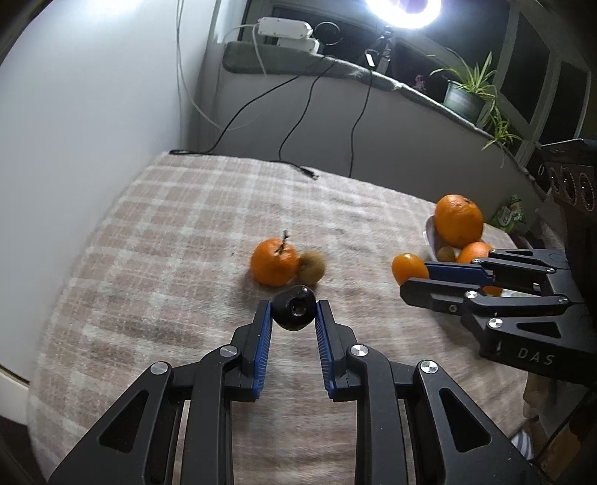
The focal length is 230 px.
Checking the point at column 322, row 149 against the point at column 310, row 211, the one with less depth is the point at column 310, row 211.
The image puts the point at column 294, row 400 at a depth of 12 cm.
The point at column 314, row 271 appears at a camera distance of 19 cm.
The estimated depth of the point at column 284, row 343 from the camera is 15 cm.
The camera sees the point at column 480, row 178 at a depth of 64 cm.
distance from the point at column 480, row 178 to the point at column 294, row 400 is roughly 92 cm
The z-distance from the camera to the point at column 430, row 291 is 12 cm.
